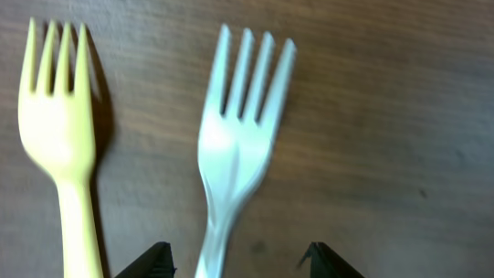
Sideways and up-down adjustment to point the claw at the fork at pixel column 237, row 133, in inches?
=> left by 0.0 inches, then up by 1.2 inches
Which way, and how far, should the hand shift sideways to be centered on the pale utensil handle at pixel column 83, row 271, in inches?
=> left by 2.7 inches
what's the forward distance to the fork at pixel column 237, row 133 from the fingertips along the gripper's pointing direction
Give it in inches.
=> 1.2 inches
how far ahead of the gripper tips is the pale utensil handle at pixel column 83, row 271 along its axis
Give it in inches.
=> 0.8 inches
